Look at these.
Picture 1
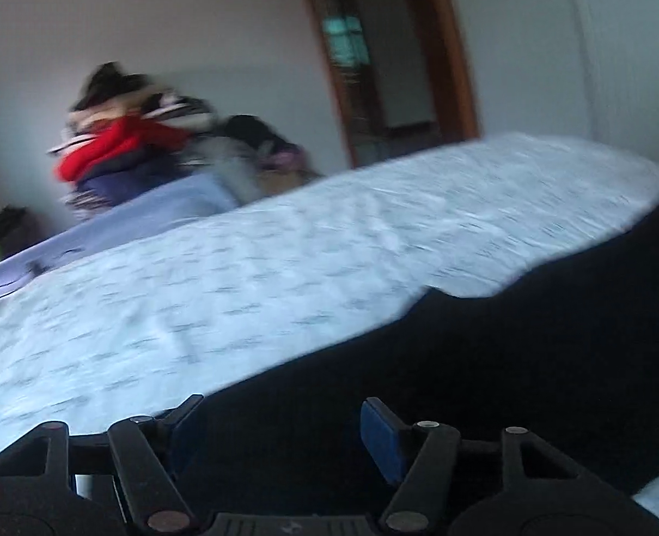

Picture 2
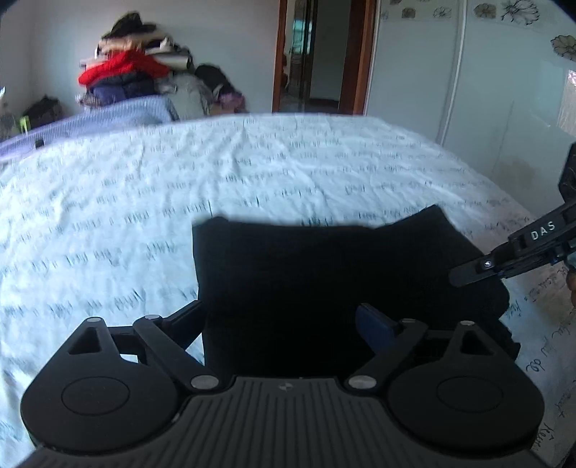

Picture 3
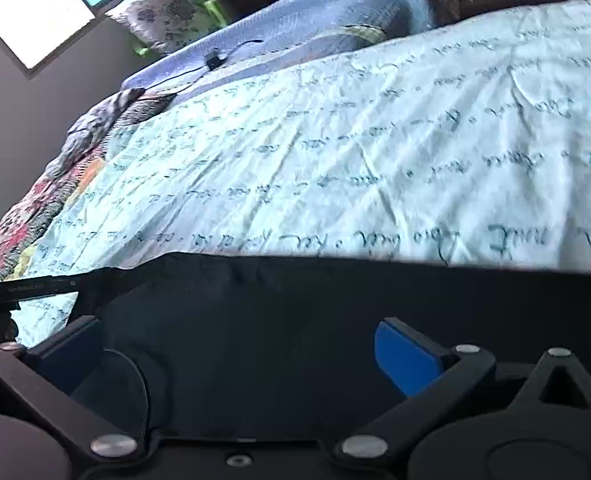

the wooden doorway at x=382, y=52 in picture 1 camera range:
383.1 cm
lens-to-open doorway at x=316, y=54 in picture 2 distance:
340.4 cm
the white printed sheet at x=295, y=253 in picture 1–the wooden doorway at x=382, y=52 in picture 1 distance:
406.5 cm
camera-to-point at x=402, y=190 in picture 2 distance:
39.0 cm
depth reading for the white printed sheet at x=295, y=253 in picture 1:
51.8 cm
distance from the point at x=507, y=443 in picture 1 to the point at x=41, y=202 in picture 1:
304.5 cm
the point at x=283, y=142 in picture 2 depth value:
48.9 cm
